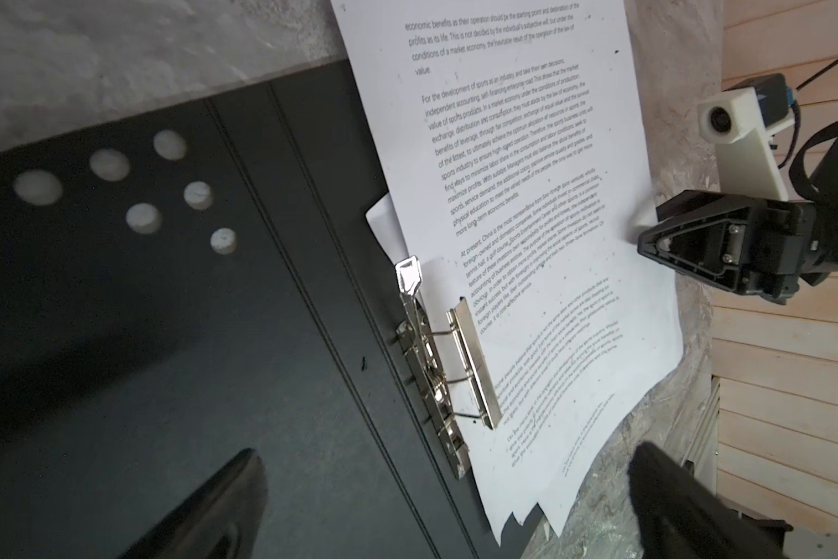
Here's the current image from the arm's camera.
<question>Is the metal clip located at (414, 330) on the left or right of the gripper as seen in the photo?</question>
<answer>Left.</answer>
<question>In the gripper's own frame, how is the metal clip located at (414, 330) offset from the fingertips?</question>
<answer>Left 0.5 inches, down 0.9 inches and forward 3.2 inches.</answer>
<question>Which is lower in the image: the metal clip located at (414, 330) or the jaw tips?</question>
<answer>The jaw tips.</answer>
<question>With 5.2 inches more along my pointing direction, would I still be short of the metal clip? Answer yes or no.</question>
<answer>No.</answer>
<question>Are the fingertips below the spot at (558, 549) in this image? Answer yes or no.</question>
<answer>No.</answer>
